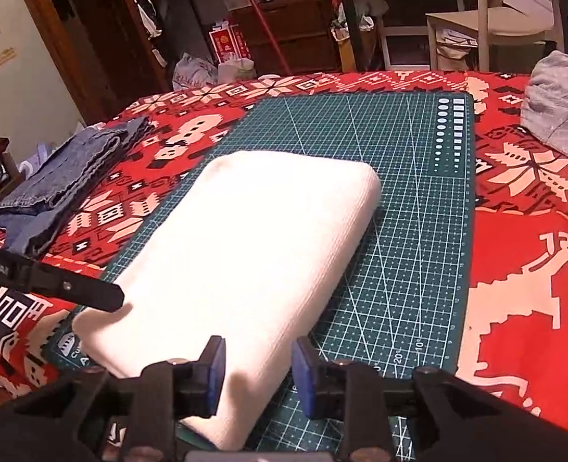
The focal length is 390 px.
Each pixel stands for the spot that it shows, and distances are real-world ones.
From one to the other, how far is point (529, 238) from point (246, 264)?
0.203m

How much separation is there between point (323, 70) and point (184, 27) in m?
1.070

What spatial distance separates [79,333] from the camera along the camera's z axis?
0.225 meters

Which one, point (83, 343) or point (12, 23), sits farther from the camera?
point (12, 23)

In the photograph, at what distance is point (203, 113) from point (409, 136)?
13.08 inches

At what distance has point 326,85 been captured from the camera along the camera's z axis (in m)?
0.551

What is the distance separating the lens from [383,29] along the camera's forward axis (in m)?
1.689

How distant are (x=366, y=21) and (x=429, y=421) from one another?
184.2cm

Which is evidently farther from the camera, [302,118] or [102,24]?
[102,24]

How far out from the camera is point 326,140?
1.356 feet

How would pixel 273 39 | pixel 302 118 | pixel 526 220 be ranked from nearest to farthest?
pixel 526 220 < pixel 302 118 < pixel 273 39

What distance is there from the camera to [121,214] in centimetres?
40.8

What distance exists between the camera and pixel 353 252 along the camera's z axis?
0.248 meters

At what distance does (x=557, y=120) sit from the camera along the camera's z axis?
304mm

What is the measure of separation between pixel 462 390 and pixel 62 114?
2.017m

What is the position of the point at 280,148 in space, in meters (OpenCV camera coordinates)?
(-0.004, -0.091, 0.423)

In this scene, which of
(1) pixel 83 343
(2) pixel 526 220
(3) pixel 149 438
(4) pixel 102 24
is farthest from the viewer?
(4) pixel 102 24

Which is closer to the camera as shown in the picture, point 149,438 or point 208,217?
point 149,438

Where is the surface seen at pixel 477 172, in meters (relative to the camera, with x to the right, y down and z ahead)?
(0.174, -0.054, 0.313)

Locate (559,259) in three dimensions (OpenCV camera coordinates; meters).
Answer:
(0.192, 0.016, 0.218)

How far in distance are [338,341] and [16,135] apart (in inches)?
70.45

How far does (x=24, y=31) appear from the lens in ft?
4.411

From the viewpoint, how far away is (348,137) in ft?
1.337
